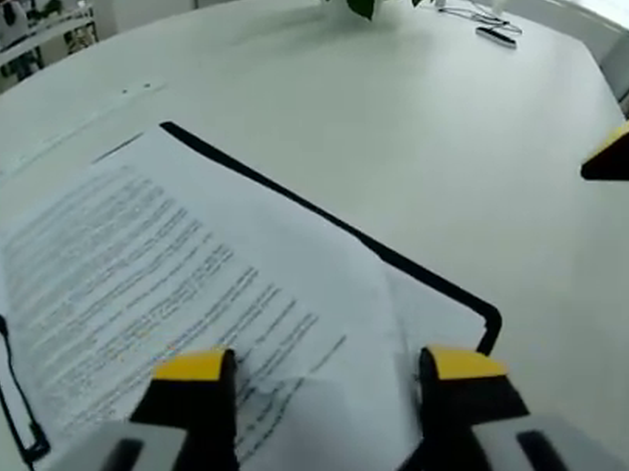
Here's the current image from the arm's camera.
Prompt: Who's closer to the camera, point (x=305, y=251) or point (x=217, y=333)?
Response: Point (x=217, y=333)

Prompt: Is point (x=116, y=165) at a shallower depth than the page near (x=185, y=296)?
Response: No

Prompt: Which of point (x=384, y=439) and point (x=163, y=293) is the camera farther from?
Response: Point (x=163, y=293)

